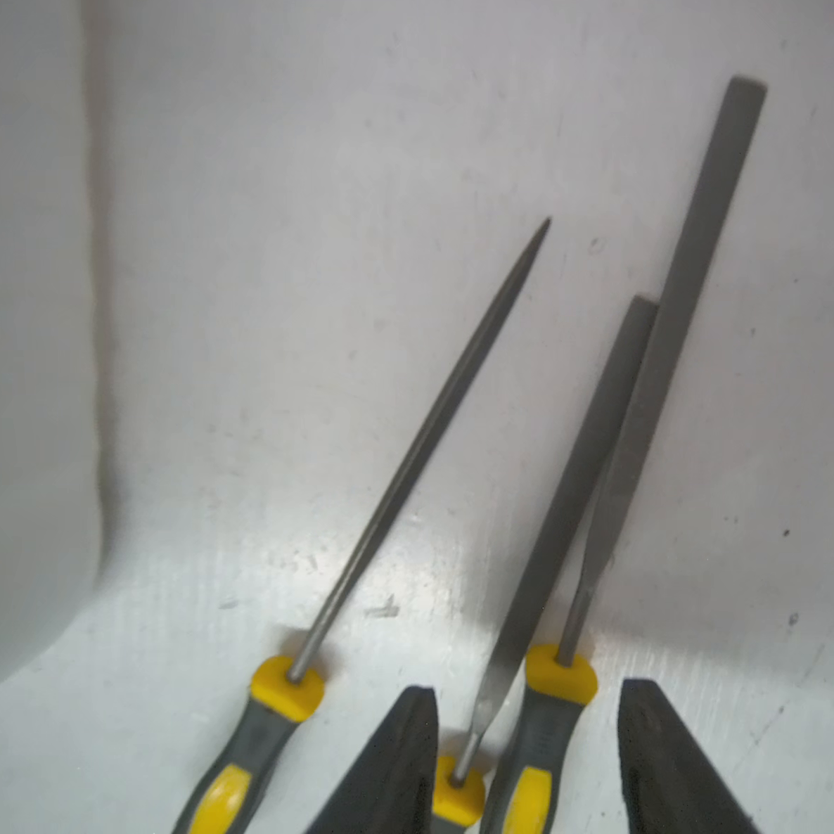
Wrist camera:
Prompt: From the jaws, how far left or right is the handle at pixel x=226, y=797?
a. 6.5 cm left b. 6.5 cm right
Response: a

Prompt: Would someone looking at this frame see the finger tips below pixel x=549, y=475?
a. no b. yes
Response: b

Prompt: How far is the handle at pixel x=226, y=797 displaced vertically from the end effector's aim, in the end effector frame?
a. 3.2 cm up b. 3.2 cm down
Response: b

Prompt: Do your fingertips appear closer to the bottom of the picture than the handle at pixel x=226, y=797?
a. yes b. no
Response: b

